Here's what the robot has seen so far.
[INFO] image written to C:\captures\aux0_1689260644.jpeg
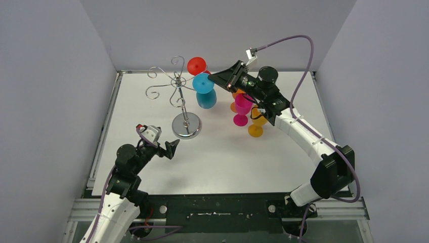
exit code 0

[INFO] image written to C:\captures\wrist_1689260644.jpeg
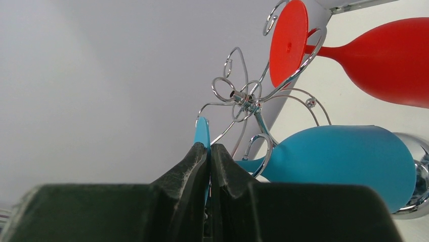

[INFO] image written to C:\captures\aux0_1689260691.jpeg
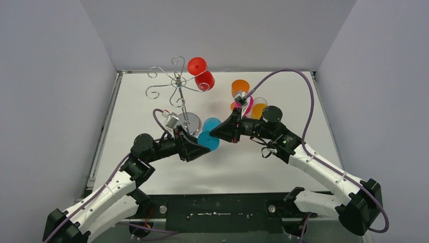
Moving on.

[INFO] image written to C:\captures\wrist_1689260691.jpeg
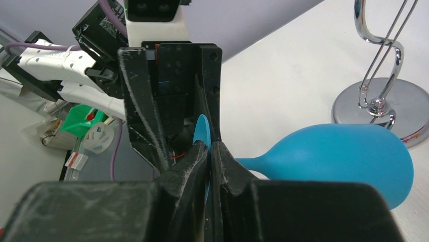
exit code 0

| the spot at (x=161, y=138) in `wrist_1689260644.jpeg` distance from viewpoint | 72.7 cm |
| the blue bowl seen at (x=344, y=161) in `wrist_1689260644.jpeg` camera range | 15.2 cm |
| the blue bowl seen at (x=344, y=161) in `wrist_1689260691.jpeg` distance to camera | 15.5 cm |
